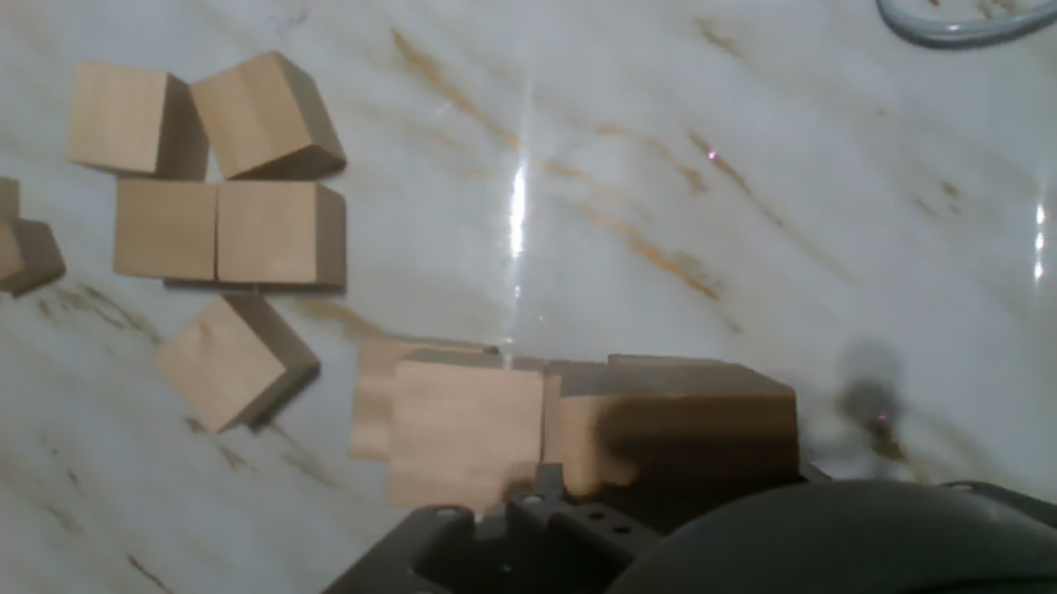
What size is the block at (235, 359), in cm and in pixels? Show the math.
Actual size ≈ 6.1 cm
Edges: (187, 400), (282, 321)
Apparent size = √((282 - 187)² + (400 - 321)²) = 124 px
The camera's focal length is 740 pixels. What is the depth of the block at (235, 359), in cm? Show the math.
Distance from the camera = focal length · actual size / apparent size = 740 · 6.1 / 124 = 36.4 cm
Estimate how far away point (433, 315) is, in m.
0.413
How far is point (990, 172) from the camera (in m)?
0.402
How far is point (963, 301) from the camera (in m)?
0.402
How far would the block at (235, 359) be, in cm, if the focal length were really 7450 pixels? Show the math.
Distance from the camera = focal length · actual size / apparent size = 7450 · 6.1 / 124 = 366.5 cm
